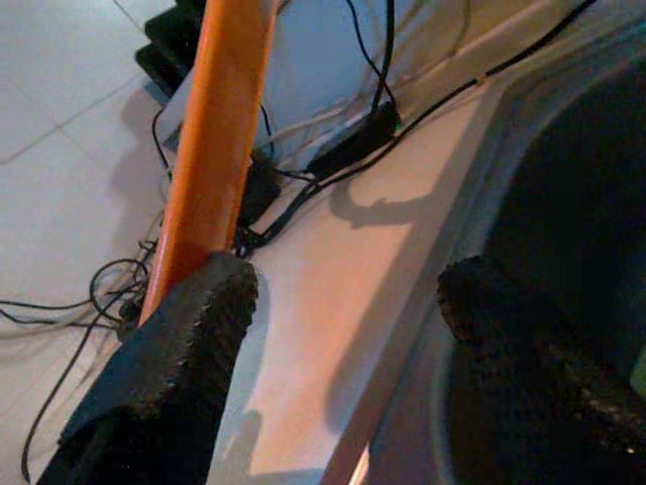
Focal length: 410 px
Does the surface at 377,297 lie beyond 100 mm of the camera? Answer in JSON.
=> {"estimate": true}
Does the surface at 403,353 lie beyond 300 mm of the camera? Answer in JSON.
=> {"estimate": false}
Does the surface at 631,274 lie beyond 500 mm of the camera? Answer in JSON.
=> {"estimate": false}
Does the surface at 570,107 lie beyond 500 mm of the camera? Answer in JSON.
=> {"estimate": false}
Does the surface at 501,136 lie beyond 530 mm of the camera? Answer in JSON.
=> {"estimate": false}
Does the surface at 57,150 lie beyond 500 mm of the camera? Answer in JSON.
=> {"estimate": true}
